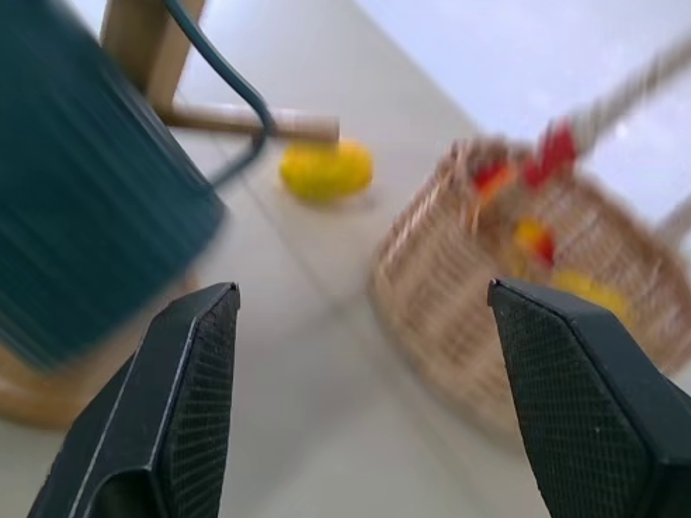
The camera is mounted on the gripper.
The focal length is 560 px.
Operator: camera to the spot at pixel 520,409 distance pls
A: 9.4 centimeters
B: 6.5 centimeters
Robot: A
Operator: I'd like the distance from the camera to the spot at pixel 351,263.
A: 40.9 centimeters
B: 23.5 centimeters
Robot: A
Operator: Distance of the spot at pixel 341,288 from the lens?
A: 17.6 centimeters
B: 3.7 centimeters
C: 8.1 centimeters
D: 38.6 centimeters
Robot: D
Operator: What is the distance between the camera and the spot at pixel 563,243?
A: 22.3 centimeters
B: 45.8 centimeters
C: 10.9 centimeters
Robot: B
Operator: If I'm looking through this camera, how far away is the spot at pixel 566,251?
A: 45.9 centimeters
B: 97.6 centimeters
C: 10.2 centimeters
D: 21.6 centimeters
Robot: A
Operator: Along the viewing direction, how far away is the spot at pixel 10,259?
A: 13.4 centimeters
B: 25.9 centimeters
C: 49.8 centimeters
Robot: A
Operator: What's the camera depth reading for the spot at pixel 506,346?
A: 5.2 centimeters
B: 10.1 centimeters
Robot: B
